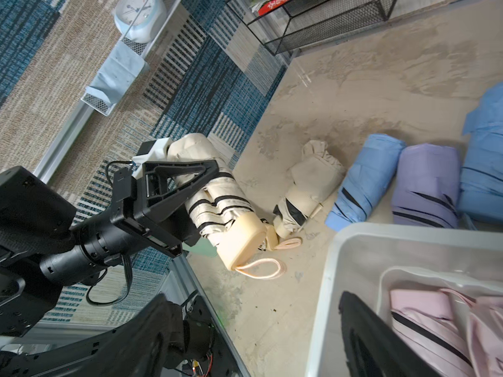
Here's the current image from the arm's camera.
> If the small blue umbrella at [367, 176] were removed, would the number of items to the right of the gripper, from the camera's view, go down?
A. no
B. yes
B
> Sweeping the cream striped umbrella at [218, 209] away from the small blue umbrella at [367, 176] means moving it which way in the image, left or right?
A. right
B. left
B
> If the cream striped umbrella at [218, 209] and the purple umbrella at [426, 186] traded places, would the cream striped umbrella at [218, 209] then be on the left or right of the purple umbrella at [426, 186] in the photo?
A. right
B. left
A
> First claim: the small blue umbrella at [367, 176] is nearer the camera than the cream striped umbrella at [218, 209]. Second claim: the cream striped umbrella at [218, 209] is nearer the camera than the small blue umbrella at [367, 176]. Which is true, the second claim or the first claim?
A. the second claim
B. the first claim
A
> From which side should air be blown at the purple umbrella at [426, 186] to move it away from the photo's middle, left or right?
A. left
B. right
A
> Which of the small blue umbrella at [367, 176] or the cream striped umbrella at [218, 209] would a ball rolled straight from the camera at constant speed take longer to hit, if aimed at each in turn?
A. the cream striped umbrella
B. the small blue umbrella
B
